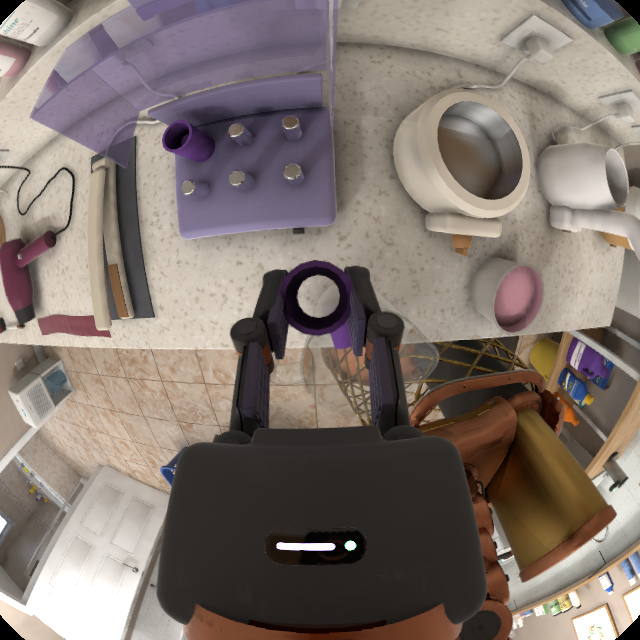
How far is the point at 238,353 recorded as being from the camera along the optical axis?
0.105 m

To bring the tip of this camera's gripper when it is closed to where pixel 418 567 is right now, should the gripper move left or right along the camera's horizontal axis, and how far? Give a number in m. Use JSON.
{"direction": "right", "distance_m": 0.020}

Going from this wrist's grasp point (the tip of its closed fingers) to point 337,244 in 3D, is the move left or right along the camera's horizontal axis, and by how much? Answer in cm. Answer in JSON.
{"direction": "right", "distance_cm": 2.4}

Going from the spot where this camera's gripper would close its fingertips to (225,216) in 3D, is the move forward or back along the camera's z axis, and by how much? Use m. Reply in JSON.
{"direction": "forward", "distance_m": 0.141}

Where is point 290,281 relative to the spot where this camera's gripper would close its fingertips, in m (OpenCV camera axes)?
(-0.013, -0.009, -0.013)

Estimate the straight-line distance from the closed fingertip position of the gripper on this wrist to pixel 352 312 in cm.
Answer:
2.7

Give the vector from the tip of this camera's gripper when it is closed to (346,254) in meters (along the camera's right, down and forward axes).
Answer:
(0.036, -0.077, 0.201)

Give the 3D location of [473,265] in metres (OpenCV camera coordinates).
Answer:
(0.227, -0.081, 0.337)

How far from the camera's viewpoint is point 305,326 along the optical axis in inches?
5.04

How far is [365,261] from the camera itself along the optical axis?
340 millimetres

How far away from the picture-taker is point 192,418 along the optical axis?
1.519m

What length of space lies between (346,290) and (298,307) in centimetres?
5.6

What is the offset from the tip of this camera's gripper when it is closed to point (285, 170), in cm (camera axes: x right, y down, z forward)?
(-3.2, -13.5, 8.8)

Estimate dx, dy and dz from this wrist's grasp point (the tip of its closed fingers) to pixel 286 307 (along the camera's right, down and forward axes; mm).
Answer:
(-14, 4, -13)

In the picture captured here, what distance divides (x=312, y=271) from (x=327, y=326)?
1.39 inches

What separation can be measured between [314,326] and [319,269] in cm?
3.0

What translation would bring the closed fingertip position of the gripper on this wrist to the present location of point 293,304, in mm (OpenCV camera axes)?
(-14, 1, 16)

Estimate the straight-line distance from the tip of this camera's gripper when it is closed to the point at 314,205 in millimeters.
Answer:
181

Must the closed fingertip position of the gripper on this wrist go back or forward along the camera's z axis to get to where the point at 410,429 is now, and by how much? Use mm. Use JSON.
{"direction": "back", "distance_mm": 69}

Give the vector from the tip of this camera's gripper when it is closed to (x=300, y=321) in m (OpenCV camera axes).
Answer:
(-0.009, 0.010, -0.002)
